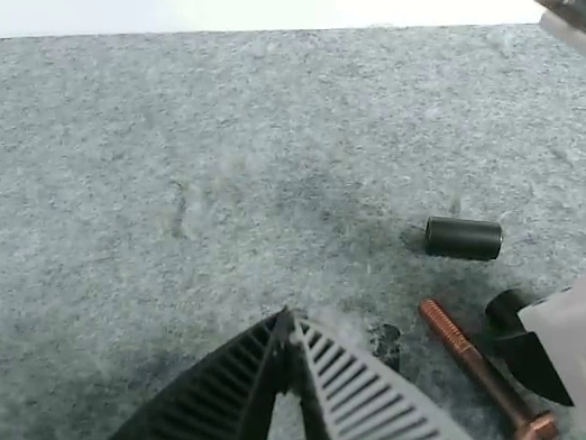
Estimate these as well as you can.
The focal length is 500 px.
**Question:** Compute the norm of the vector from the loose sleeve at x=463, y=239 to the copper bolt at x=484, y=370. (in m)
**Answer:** Roughly 0.066 metres.

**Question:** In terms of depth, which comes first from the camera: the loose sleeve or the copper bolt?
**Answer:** Closer: the copper bolt

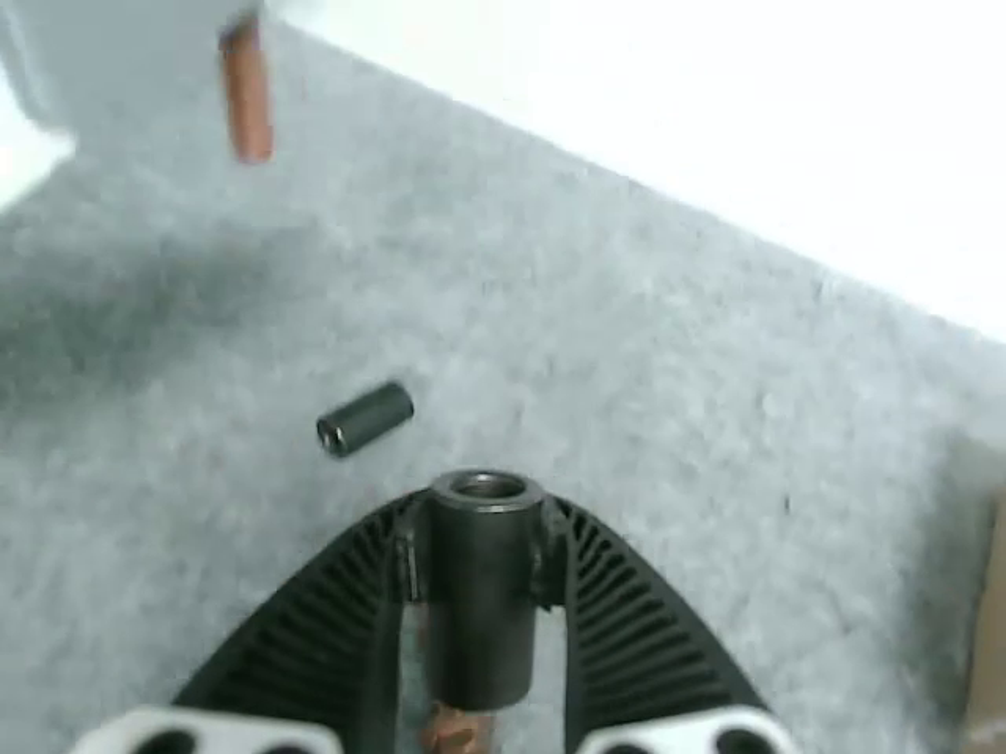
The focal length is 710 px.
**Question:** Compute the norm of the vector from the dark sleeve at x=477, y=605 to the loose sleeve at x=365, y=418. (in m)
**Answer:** Roughly 0.157 metres.

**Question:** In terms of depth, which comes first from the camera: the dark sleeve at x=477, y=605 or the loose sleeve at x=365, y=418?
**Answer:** Closer: the dark sleeve

